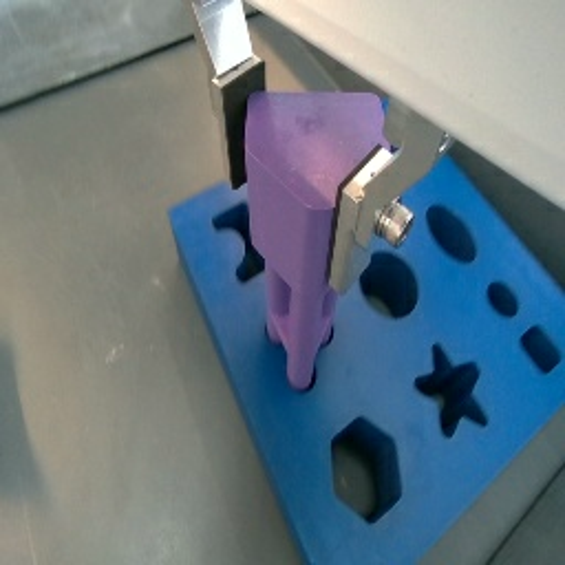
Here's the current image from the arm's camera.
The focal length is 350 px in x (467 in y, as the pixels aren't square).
**Estimate the distance from the camera to the spot at (126, 276). No need to be exact.**
About 29 cm.

**Less than 2.8 cm between the lens and the spot at (407, 32)? (Y/N)**
N

**Could you estimate how far the spot at (435, 80) is from the camera? No need to be exact.**
Close to 7 cm.

**Give me the range from the camera to the spot at (186, 468). No need to be exact.**
24 cm from the camera.

**Which sits closer to the camera, the spot at (499, 316) or the spot at (129, 299), in this frame?**
Should be the spot at (499, 316).

